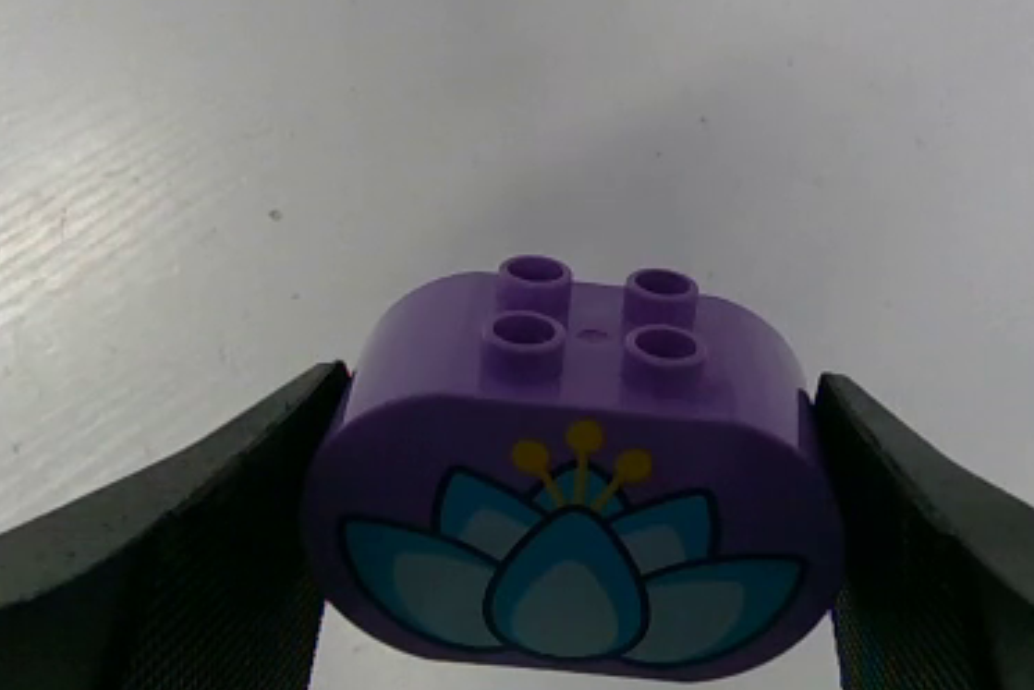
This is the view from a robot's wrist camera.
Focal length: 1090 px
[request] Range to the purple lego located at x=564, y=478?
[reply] The camera is 114 mm from the purple lego located at x=564, y=478.
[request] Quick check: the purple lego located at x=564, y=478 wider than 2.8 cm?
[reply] yes
